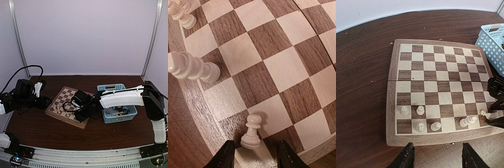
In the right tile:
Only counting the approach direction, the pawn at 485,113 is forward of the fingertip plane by 15.3 centimeters.
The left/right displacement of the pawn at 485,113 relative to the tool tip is 11.2 centimeters to the right.
